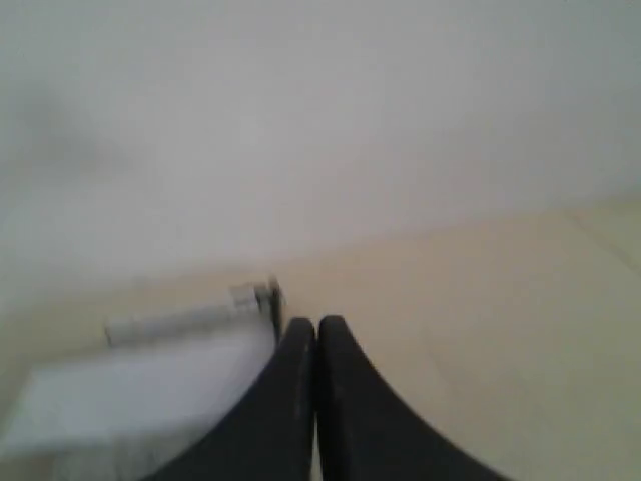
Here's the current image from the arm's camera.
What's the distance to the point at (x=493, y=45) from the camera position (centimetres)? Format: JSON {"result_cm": 46.9}
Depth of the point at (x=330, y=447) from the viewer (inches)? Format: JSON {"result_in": 3.1}
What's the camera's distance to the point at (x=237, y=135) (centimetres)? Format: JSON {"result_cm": 48.1}
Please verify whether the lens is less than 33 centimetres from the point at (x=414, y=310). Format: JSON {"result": false}
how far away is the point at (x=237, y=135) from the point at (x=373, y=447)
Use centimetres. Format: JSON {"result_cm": 43.7}
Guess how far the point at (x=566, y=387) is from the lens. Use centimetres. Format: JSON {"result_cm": 38.5}
